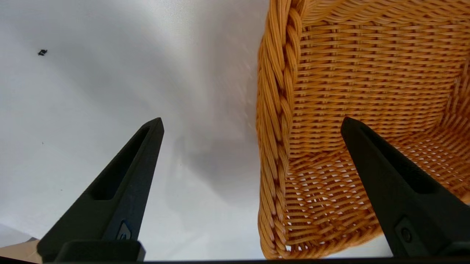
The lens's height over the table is one hundred eighty-three millimetres.
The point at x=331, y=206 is sixty-seven millimetres above the table.
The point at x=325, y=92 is sixteen millimetres above the table.
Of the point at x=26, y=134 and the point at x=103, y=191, the point at x=26, y=134 is lower.
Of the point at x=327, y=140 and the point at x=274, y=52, the point at x=274, y=52 is higher.
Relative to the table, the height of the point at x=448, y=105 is twenty-five millimetres.
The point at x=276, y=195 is ninety-three millimetres above the table.
